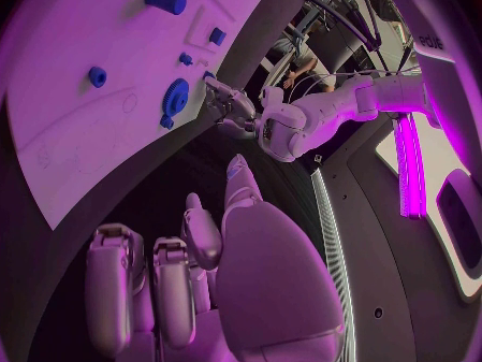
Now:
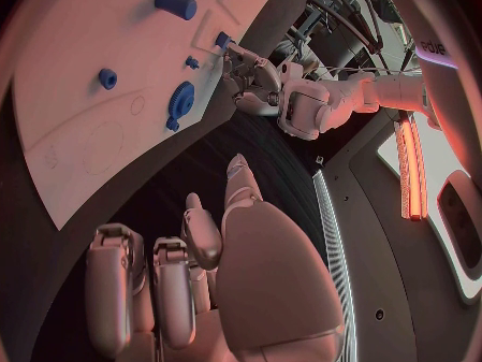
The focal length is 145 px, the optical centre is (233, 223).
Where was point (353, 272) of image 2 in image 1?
[352, 271]
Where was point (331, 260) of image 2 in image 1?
[330, 261]
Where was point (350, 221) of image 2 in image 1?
[348, 220]
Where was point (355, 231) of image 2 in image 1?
[354, 229]
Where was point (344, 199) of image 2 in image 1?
[342, 197]
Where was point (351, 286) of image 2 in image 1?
[350, 286]
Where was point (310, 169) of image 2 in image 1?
[309, 167]
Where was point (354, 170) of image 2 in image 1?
[353, 168]
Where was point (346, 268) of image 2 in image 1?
[345, 268]
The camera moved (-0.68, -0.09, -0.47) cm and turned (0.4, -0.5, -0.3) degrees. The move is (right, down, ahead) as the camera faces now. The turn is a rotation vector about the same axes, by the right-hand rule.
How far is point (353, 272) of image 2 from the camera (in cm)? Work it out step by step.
In image 1: (352, 271)
Lens distortion: too large to triangulate
Depth ≈ 118.1 cm
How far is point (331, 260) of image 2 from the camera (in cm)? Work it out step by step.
In image 1: (330, 261)
Lens distortion: too large to triangulate
Depth ≈ 149.0 cm
